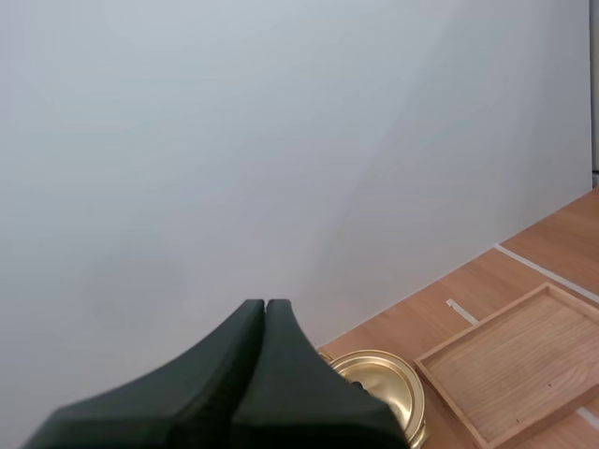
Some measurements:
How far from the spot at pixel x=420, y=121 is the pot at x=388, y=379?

0.398 m

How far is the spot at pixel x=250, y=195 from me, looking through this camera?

0.542 m

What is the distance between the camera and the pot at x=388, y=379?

0.503 m

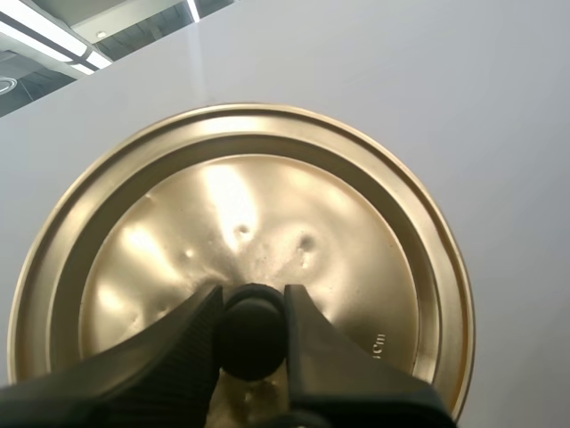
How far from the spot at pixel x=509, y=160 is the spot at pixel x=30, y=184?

0.544 m

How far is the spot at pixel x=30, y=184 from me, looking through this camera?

0.382 m

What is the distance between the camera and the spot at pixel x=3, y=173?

0.383 m

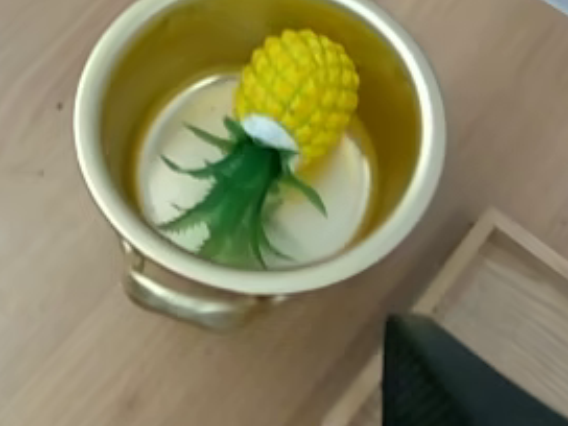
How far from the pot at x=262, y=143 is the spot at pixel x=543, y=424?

0.304 m

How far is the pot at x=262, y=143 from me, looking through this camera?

0.381 m

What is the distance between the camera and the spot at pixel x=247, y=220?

0.381 m

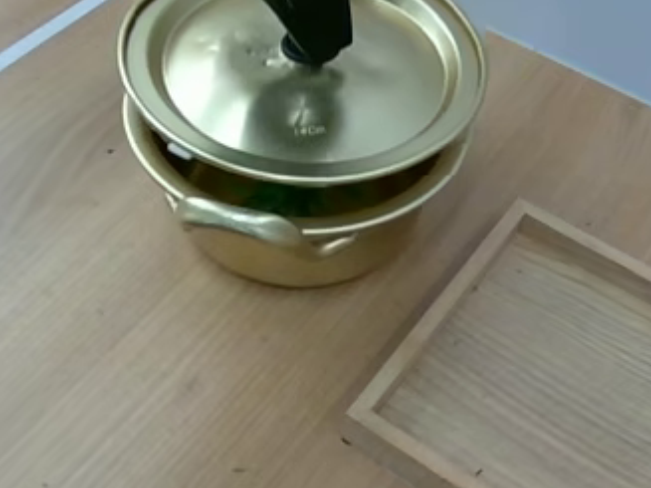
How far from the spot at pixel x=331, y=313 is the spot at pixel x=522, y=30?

0.258 m

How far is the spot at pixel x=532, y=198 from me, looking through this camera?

0.446 m

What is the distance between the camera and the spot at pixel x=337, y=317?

0.388 m

